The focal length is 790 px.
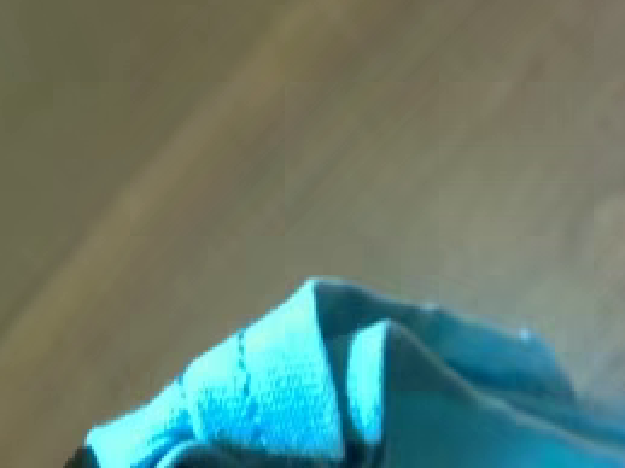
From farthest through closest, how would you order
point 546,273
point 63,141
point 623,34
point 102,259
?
point 102,259 → point 63,141 → point 623,34 → point 546,273

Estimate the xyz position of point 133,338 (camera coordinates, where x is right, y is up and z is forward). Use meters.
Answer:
(-0.167, -0.099, 0.724)

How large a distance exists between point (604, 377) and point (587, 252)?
8.7 cm

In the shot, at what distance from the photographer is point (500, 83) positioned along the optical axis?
26.45 inches

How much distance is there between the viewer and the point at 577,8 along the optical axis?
670 millimetres

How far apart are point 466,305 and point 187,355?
0.240 meters

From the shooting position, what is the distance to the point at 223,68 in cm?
80.3

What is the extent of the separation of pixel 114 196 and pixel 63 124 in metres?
0.117

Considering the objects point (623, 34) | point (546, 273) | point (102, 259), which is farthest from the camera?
point (102, 259)

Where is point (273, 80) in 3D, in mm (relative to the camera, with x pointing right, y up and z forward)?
(-40, 150, 773)

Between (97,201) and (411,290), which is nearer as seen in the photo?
(411,290)

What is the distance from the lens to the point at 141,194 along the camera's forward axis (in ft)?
2.591

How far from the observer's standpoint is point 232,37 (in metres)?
0.790

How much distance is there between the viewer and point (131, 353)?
2.360 feet

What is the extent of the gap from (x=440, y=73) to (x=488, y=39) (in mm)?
45

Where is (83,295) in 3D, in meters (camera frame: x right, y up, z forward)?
(-0.232, -0.063, 0.771)

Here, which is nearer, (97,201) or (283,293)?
(283,293)

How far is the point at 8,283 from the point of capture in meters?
0.771

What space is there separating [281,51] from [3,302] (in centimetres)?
38.6

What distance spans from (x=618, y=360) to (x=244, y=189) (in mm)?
332

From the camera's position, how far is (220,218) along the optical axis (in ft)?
2.414

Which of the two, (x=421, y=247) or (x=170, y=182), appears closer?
(x=421, y=247)

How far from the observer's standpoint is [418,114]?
69.3cm
